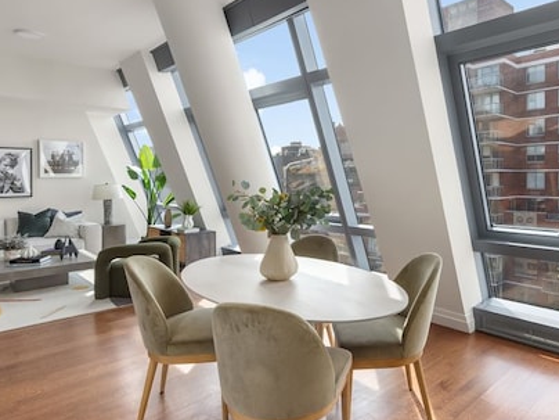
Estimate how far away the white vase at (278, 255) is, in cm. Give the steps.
Opposite edges: (278, 234), (278, 281)
Physical size ≈ 27.1 cm
Size in pixels = 281 − 234 = 47 px
Focal length ≈ 420 px
Depth = focal length × physical size / size in pixels = 420 × 27.1 / 47 = 242.2 cm
